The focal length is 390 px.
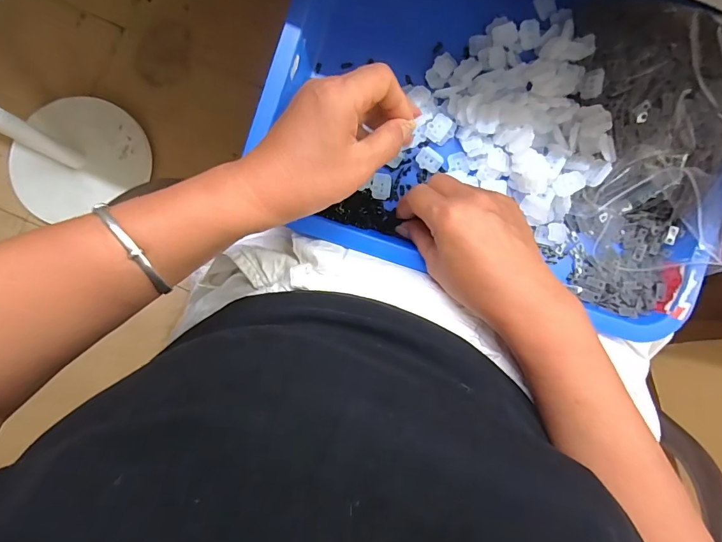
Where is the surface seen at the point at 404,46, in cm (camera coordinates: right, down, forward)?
(3.9, -20.2, 34.5)

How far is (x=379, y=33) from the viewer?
340 mm

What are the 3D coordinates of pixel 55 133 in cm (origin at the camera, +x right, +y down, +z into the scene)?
(-65.9, -29.6, 82.6)

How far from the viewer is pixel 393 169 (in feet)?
1.098

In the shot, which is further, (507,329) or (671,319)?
(671,319)

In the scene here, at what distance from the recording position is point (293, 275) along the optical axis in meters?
0.291

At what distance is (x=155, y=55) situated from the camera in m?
0.893

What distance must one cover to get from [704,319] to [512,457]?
0.667 meters

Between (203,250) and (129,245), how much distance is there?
40 millimetres

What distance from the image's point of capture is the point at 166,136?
914 millimetres

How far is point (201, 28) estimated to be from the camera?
0.909 meters

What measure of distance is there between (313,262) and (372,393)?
0.493ft

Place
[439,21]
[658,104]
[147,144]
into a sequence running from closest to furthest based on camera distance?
[658,104] < [439,21] < [147,144]

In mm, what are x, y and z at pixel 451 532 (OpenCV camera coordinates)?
(35, 101, 151)

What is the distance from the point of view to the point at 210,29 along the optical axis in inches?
35.88

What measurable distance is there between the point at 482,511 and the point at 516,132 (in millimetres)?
263

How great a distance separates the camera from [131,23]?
0.906 metres

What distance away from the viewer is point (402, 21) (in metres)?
0.342

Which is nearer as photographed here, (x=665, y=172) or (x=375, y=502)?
(x=375, y=502)

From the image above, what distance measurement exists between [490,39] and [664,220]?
21.5cm

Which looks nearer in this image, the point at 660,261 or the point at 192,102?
the point at 660,261

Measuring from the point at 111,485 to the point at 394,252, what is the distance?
0.232m

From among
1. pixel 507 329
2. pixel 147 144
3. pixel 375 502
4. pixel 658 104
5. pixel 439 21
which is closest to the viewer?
pixel 375 502
